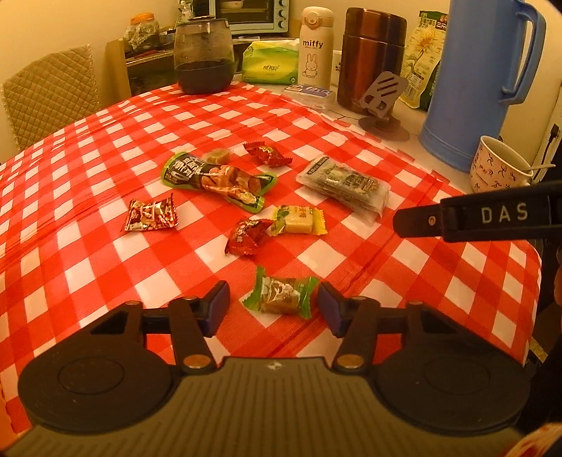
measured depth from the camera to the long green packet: 9.0 in.
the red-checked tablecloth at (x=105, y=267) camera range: 7.0 in.
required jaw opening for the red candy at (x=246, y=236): 0.9 in.
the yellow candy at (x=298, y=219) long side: 1.7 in.
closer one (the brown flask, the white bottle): The brown flask.
